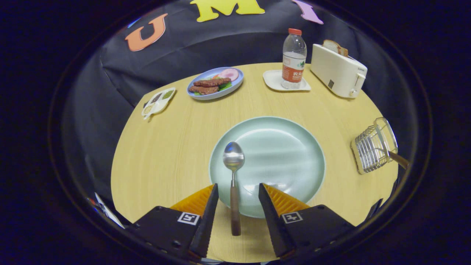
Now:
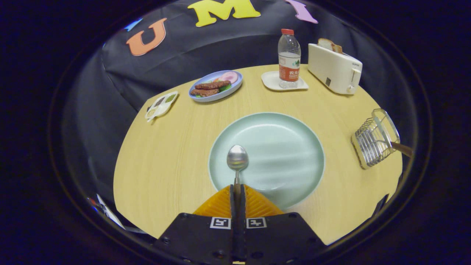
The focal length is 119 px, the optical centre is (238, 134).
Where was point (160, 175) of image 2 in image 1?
[159, 175]
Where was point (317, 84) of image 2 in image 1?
[319, 85]
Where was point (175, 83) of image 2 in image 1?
[172, 79]
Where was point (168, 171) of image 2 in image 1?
[167, 172]
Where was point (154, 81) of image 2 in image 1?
[151, 76]
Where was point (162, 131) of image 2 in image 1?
[159, 130]
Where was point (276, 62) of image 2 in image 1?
[280, 60]
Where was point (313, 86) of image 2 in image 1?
[315, 87]
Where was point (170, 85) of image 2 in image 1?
[167, 81]
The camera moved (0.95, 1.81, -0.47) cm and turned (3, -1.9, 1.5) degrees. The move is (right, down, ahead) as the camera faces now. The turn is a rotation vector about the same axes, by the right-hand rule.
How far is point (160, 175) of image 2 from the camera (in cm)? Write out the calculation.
Match in image 1: (159, 175)
Lens distortion: too large to triangulate
Estimated depth ~ 23.4 cm
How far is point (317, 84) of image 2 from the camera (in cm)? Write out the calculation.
Match in image 1: (319, 85)
Lens distortion: too large to triangulate
Estimated depth ~ 32.9 cm
